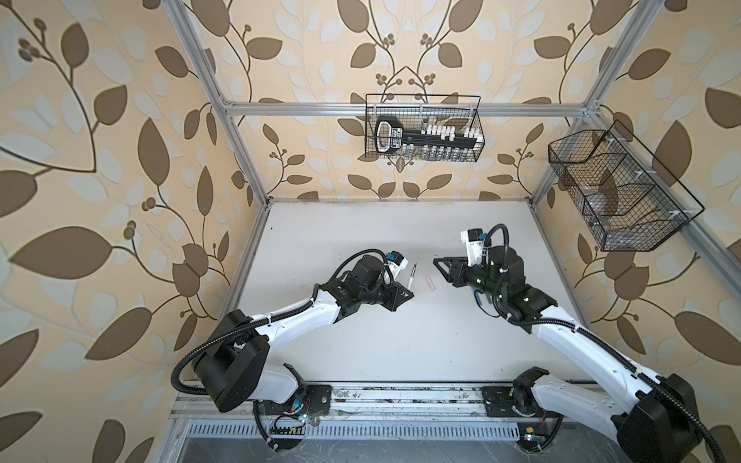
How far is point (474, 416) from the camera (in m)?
0.728
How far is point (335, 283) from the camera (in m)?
0.656
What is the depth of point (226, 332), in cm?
42.0
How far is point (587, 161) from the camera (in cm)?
90.3
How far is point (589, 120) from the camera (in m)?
0.918
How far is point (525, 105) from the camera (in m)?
0.928
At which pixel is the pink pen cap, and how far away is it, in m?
(430, 283), 0.969 m
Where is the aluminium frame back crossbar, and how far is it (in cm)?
(226, 108), 92.3 cm
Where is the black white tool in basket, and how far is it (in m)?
(390, 135), 0.847 m
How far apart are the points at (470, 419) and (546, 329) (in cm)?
37.2
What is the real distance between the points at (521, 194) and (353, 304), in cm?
96.4
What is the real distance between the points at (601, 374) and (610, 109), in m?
0.796
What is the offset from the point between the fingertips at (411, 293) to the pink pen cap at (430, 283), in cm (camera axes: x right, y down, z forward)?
8.2, -0.1, 15.9
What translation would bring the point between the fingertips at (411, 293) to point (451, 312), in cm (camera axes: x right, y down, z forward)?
13.5, 7.8, 8.5
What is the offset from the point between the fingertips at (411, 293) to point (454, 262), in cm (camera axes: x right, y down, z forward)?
9.4, -10.1, -11.4
